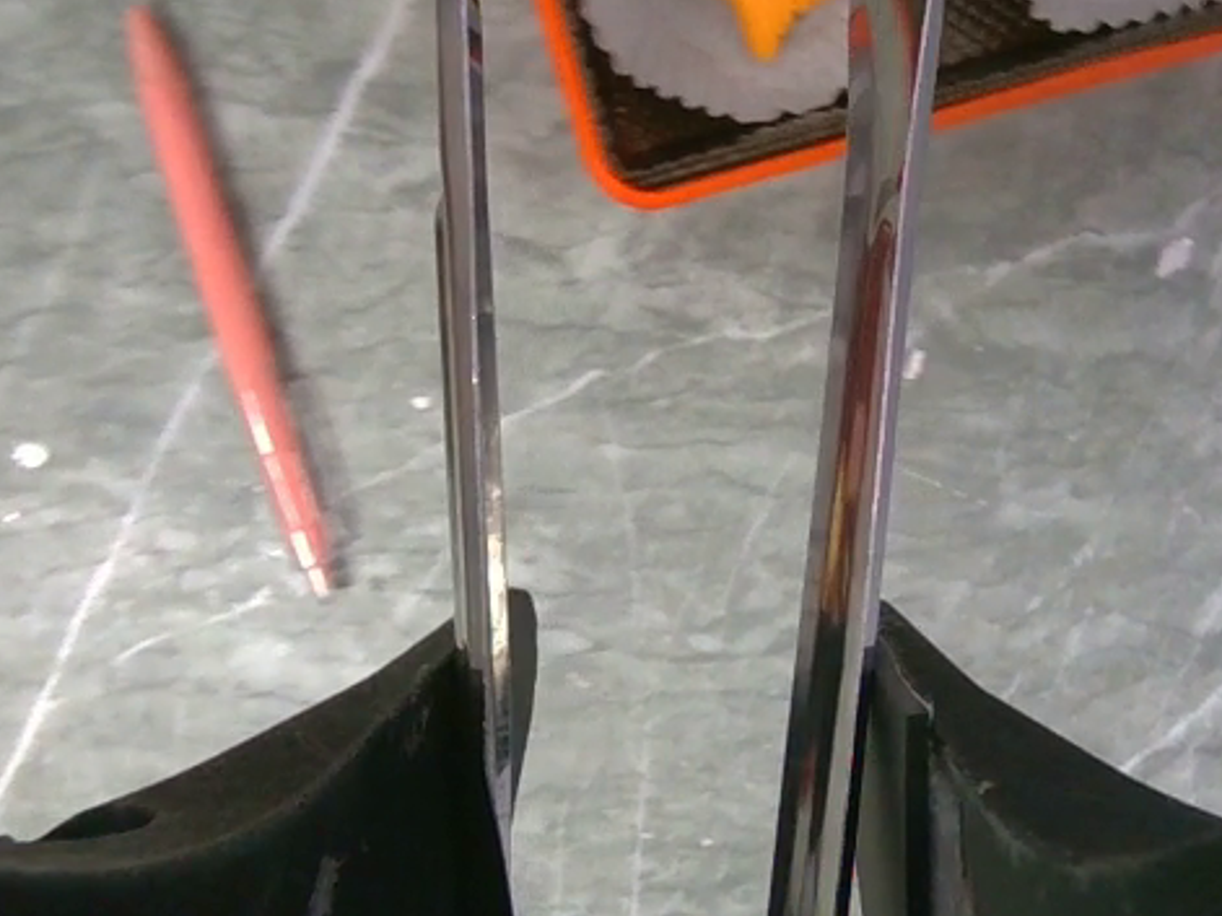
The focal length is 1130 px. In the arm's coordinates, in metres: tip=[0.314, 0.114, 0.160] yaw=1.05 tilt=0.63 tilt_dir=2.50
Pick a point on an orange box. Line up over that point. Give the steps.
Orange box: pixel (668, 156)
Going straight down, the gripper lands at: (664, 406)
Gap right in the image ≈ 0.001 m
Gap up in the image ≈ 0.063 m
Image right, in the arm's axes = (cos(yaw), sin(yaw)) = (cos(1.05), sin(1.05)) = (0.498, 0.867)
Image up, in the arm's axes = (-sin(yaw), cos(yaw)) = (-0.867, 0.498)
Move = gap right × image right + gap up × image up = 0.001 × (0.498, 0.867) + 0.063 × (-0.867, 0.498) = (-0.054, 0.032) m
Target = tip + move = (0.314, 0.114) + (-0.054, 0.032) = (0.260, 0.146) m
Distance to move = √((-0.054)² + 0.032²) = 0.063 m
Lined up to begin with (within 0.02 m)? 0.063 ≥ 0.02, so no
